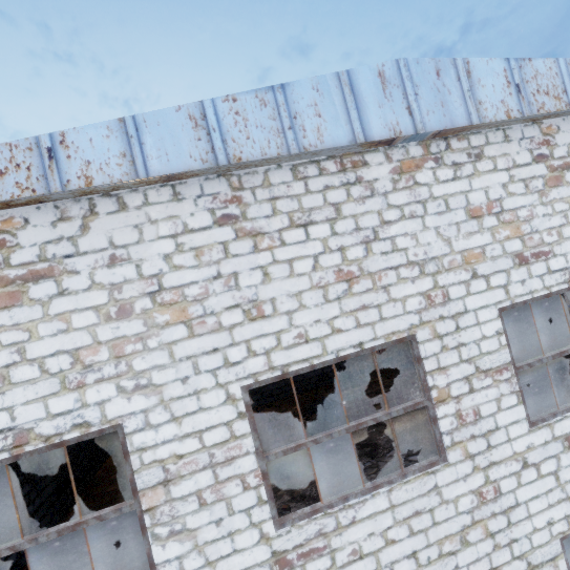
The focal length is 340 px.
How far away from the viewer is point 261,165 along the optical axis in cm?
507

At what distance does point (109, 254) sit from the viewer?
4667 mm

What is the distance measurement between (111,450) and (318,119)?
45.2 ft

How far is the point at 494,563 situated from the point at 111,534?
7739 mm

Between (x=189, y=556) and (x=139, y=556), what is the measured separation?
3.17 meters

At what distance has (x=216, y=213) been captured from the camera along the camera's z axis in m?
4.96

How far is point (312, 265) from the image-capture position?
5168 mm

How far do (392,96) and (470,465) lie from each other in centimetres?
608

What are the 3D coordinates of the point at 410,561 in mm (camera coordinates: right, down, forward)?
(1925, 4203, 5146)

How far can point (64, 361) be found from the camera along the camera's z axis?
14.7 ft

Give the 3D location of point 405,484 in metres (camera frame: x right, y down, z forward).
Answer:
(1.87, 3.08, 5.21)

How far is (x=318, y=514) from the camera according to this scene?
4968mm

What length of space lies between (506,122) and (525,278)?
9.09ft

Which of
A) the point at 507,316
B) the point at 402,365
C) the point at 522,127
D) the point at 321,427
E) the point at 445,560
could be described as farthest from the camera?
the point at 507,316

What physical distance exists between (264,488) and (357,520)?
1520mm

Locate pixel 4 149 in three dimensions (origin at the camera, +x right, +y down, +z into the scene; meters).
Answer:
(-3.50, -1.70, 4.25)

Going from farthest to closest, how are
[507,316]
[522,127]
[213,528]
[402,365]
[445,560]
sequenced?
[507,316]
[402,365]
[522,127]
[445,560]
[213,528]

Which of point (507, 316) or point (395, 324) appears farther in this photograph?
point (507, 316)

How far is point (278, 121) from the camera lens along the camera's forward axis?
193 inches

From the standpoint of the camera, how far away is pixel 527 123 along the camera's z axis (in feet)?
19.9

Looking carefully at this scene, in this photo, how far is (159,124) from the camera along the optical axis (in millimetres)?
4602

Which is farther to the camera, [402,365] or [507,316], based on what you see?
[507,316]

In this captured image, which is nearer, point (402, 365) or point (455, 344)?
point (455, 344)
